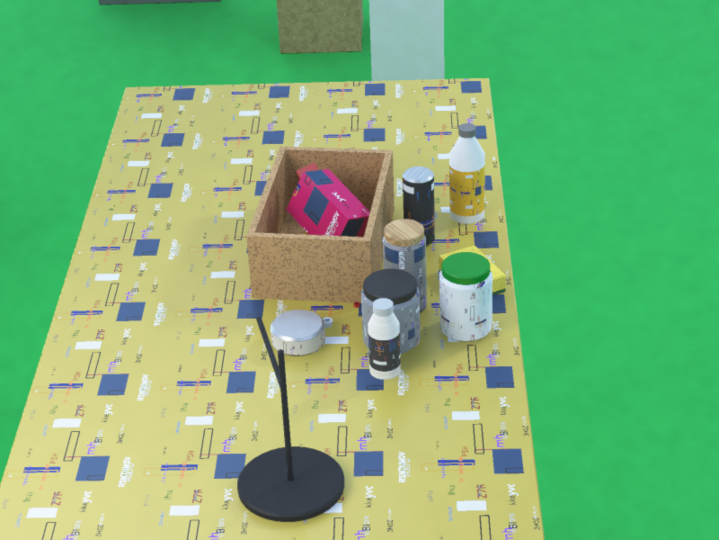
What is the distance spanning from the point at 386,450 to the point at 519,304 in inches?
75.43

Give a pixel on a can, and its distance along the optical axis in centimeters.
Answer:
(420, 199), 262.1 centimeters

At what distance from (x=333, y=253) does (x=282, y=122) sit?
65.2 centimetres

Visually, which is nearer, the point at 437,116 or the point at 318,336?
the point at 318,336

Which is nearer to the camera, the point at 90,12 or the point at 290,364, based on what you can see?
the point at 290,364

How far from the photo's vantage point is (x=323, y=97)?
10.396ft

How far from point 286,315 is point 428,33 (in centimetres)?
206.8

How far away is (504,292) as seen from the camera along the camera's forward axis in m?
2.55

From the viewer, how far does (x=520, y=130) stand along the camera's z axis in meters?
4.91

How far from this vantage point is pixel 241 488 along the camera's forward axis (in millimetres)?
2150

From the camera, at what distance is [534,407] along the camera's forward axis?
12.249 feet

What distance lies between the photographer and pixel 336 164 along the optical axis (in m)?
2.74

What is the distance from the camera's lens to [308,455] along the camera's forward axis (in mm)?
2202

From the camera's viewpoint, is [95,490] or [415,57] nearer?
[95,490]

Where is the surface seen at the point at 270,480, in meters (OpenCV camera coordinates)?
(-0.124, 0.290, 2.162)

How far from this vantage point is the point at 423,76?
4441mm

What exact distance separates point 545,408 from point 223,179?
1.19 meters

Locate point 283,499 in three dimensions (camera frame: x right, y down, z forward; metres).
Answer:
(-0.103, 0.313, 2.126)
